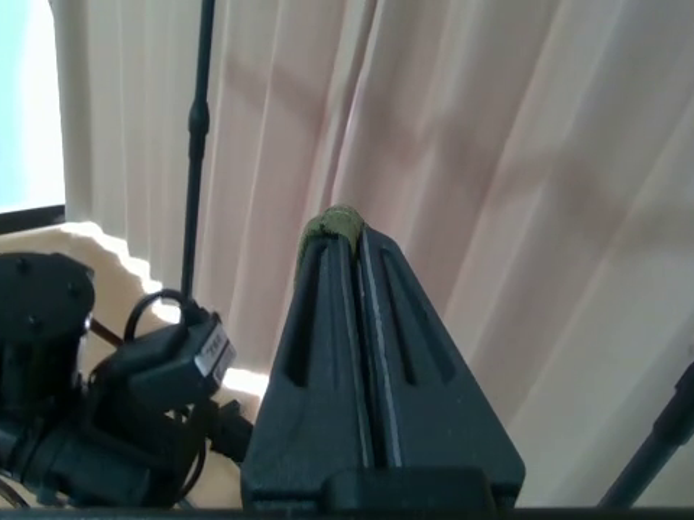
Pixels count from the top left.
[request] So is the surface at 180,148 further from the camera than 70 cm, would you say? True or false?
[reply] True.
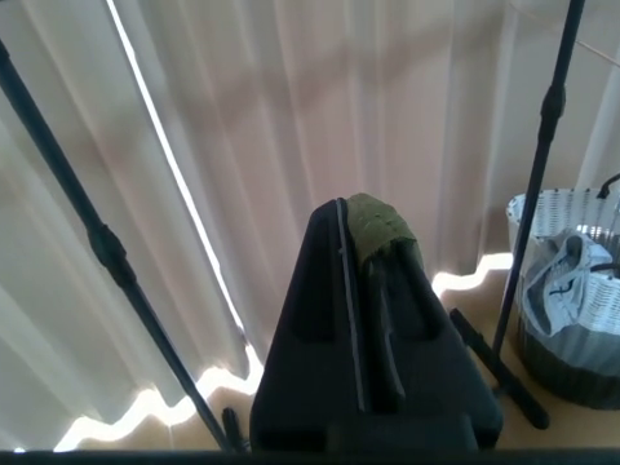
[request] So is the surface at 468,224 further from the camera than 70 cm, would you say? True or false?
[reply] True.
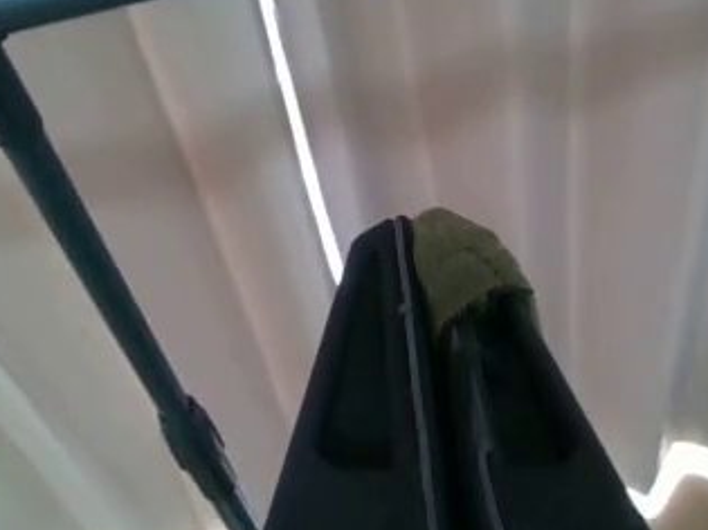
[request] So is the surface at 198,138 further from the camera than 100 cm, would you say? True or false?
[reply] False.
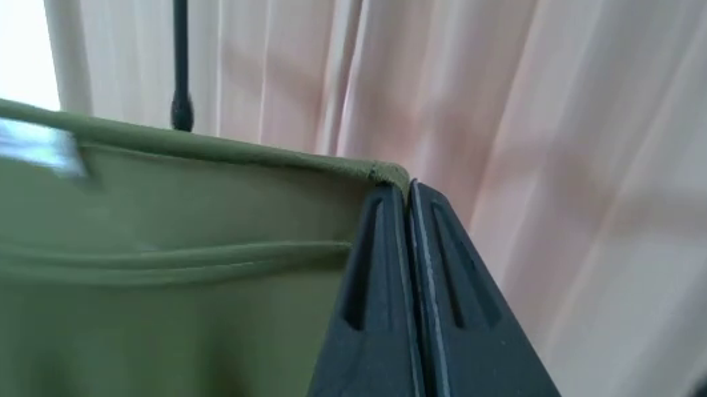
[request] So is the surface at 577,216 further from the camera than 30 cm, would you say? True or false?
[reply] True.
